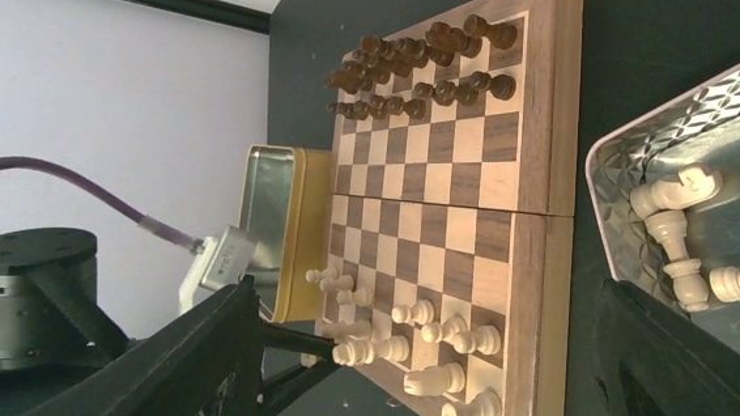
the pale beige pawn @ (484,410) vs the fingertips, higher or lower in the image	lower
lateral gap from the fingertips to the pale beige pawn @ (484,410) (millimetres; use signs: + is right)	34
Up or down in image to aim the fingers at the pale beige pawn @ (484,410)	down
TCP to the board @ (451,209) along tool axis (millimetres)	215
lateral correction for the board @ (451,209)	right
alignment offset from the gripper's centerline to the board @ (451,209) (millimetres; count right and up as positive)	[19, -123]
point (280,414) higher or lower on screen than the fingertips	lower
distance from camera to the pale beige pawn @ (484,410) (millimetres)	281
